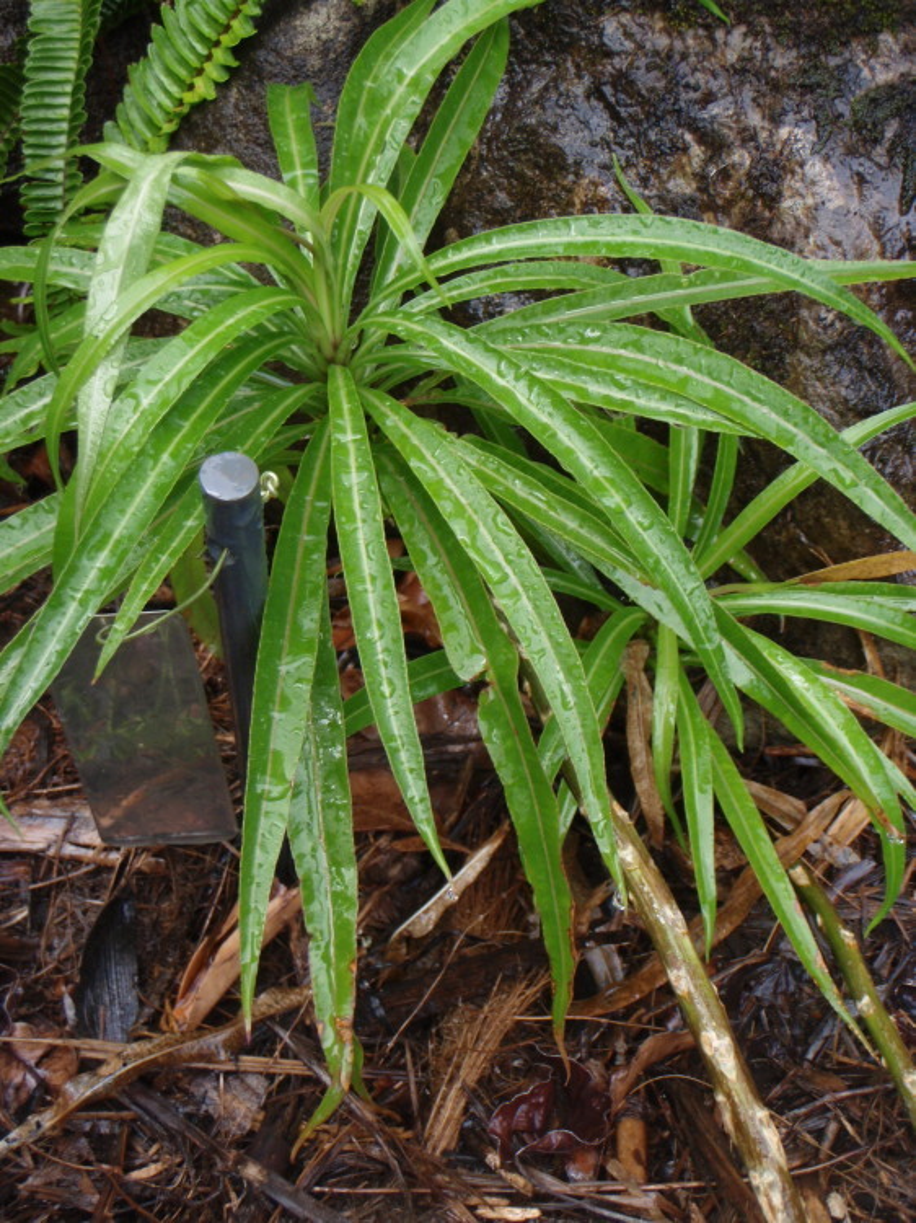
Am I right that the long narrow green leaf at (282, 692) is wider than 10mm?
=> Yes
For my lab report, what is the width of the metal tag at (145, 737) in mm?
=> 62
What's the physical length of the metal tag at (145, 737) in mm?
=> 105
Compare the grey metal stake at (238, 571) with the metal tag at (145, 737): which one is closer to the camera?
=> grey metal stake
